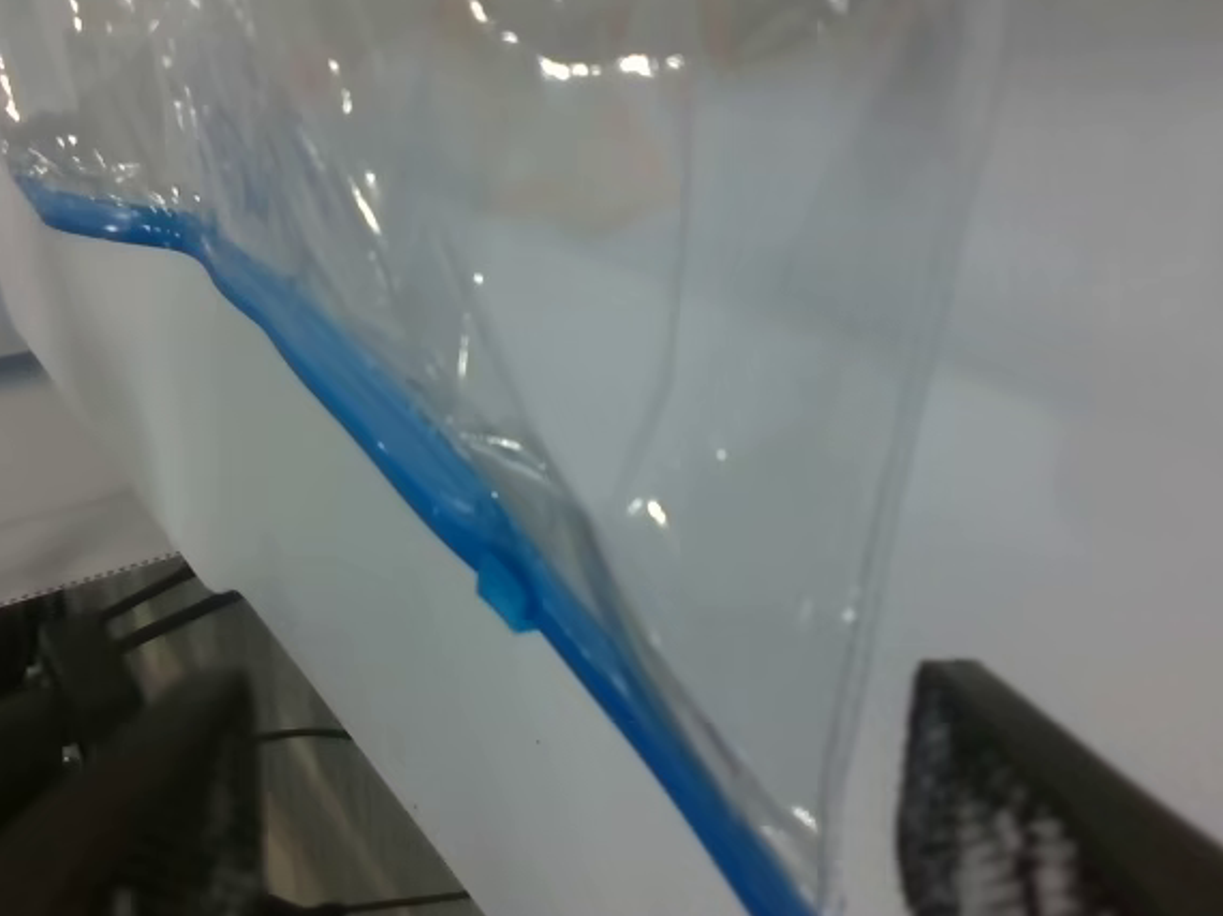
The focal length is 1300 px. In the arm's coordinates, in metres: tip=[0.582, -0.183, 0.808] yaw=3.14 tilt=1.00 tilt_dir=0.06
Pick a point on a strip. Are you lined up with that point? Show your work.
Strip: pixel (395, 466)
Going straight down, the gripper lands at: (1113, 503)
Offset right in the picture ≈ -0.194 m
Offset up in the picture ≈ -0.083 m, after correcting for the viewing angle (in raw pixels, the point is above the landing spot)
Picture right, in the arm's axes = (cos(yaw), sin(yaw)) = (cos(3.14), sin(3.14)) = (-1.000, 0.002)
Picture up, in the arm's axes = (-sin(yaw), cos(yaw)) = (-0.002, -1.000)
Move = offset right × picture right + offset up × picture up = -0.194 × (-1.000, 0.002) + (-0.083) × (-0.002, -1.000) = (0.194, 0.083) m
New position = tip + move = (0.582, -0.183) + (0.194, 0.083) = (0.776, -0.100) m
Length of the move = √(0.194² + 0.083²) = 0.211 m
Lined up (within 0.02 m)? 0.211 ≥ 0.02, so no
